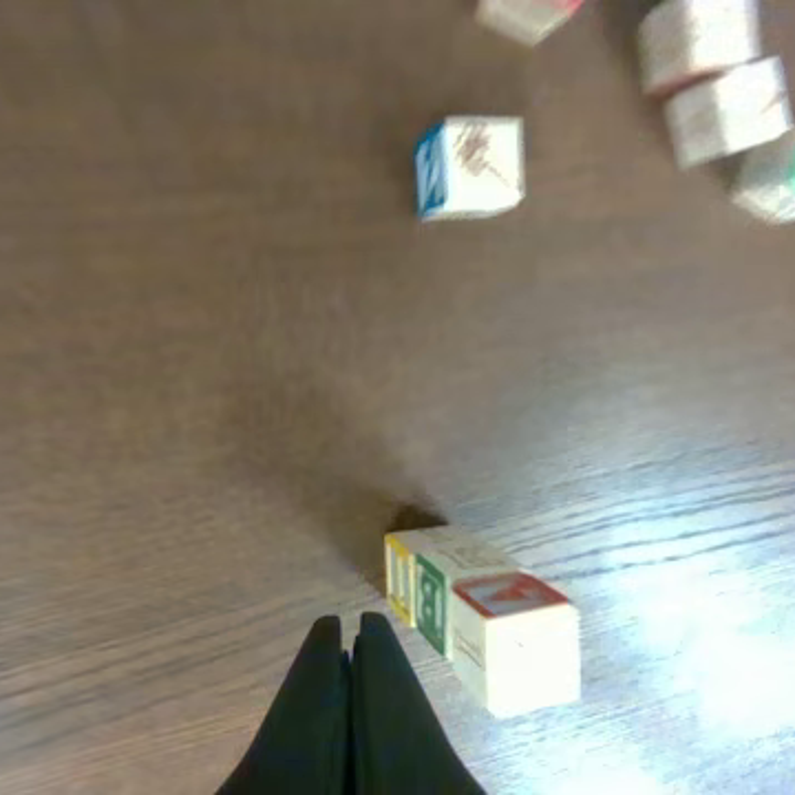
1. Is the pale cube at (696, 32) to the gripper's left or to its right?
Right.
2. In the direction the gripper is pointing, how far off is the pale cube at (696, 32) in cm? Roughly is fine. Write numbers in words.
Twenty-five centimetres.
3. In the wrist image, what vertical offset does the pale cube at (696, 32) have from the end effector's pointing axis in cm? Roughly is fine. Write numbers in words.
Up eight centimetres.
